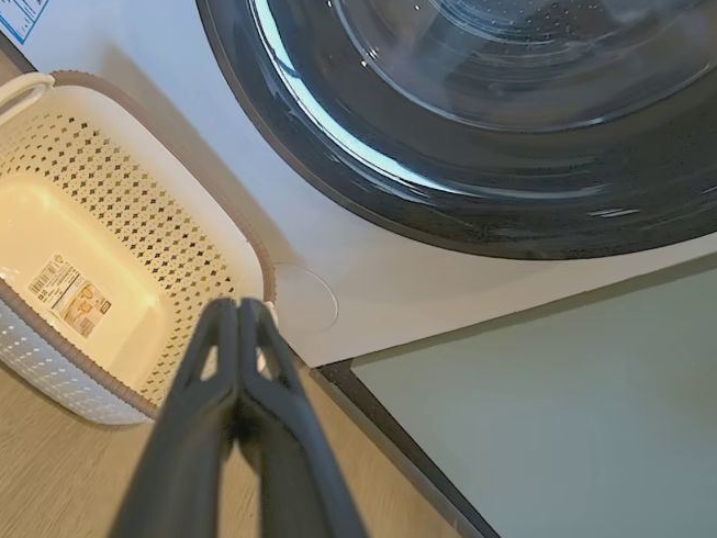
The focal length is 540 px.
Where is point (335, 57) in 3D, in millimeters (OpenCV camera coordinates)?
(-18, -169, 430)

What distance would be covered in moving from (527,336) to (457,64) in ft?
0.945

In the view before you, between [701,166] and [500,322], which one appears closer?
[701,166]

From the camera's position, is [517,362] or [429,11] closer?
[429,11]

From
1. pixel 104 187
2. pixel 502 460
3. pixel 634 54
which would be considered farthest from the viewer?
pixel 502 460

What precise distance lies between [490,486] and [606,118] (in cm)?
54.5

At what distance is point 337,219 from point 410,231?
9.9cm

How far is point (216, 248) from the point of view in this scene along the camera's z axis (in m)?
0.546

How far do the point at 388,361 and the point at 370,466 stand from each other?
218 mm

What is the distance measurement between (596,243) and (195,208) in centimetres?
34.8

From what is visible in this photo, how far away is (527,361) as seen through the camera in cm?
61.3

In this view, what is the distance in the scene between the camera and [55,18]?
47.8 centimetres

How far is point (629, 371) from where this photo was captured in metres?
0.587

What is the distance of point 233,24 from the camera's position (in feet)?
1.355

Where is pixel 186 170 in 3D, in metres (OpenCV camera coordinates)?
(-0.166, -0.095, 0.502)

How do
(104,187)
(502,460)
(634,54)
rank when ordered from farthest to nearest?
(502,460) → (104,187) → (634,54)

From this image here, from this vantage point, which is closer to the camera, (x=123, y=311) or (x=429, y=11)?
(x=429, y=11)

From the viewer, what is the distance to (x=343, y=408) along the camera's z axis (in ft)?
2.563

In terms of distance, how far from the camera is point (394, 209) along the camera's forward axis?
1.550ft

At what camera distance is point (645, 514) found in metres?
0.735

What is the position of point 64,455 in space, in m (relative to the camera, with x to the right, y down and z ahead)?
(-0.266, 0.174, 0.456)

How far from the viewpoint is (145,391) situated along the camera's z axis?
20.28 inches

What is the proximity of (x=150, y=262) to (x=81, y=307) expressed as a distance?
9.5 cm
